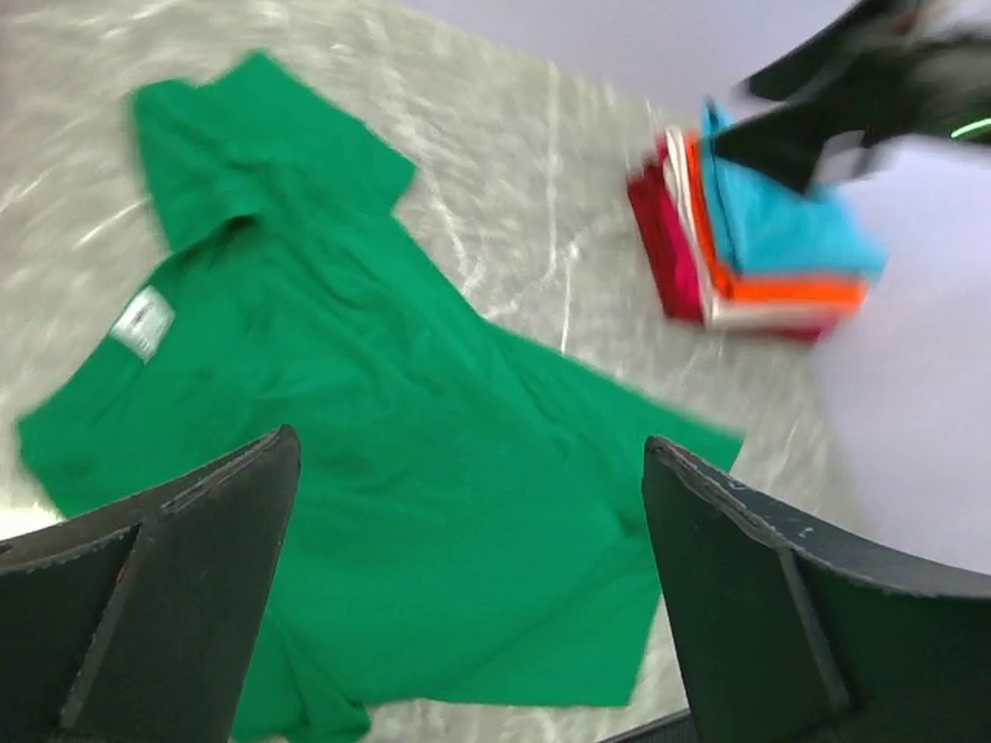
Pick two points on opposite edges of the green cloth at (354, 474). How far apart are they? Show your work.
Real size ≈ 44.7 cm
Edges: (141, 295), (623, 702)
Size in the image = √((623 − 141)² + (702 − 295)²) = 631 px
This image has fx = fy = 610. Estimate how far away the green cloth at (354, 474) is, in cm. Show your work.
Distance = focal length × real size / size in the image = 610 × 44.7 / 631 = 43.2 cm
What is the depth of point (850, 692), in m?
0.063
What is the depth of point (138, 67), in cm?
44.8
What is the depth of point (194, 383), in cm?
38.0
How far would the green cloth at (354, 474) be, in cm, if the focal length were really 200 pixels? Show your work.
Distance = focal length × real size / size in the image = 200 × 44.7 / 631 = 14.2 cm
